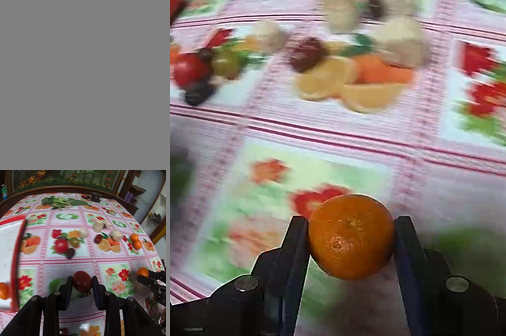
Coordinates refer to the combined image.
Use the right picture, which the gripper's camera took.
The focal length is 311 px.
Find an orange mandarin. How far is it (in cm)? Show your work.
Location: (351, 236)
Opposite edges: (308, 236), (394, 236)
Size in pixels = 394 - 308 = 86 px
Physical size: about 3.1 cm
Distance = focal length * physical size / size in pixels = 311 * 3.1 / 86 = 11.2 cm
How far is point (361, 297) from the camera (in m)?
0.14
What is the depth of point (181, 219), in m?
0.18
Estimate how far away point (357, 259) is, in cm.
10.1
